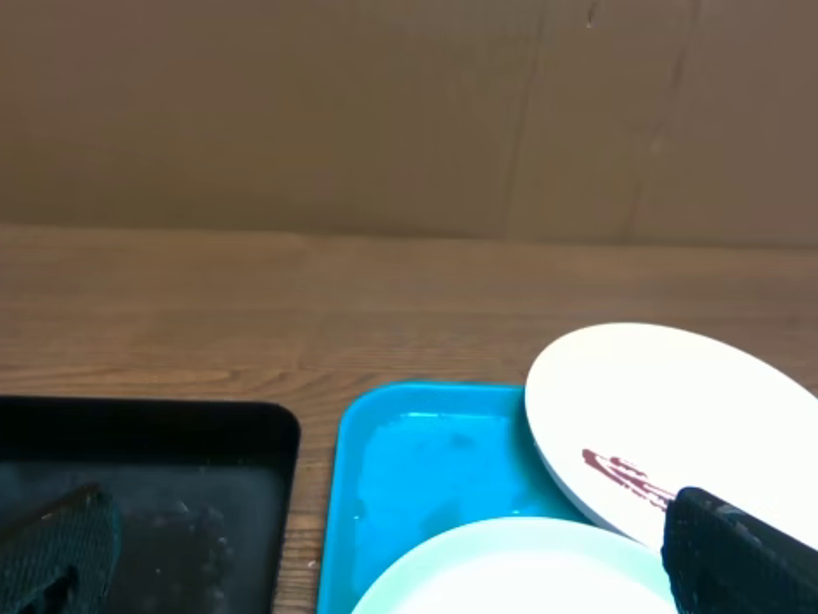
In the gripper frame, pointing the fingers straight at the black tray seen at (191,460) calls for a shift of 11.2cm to the left and 14.0cm down.
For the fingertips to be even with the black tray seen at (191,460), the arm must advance 17.4cm.
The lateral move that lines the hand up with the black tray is 11.2cm to the left.
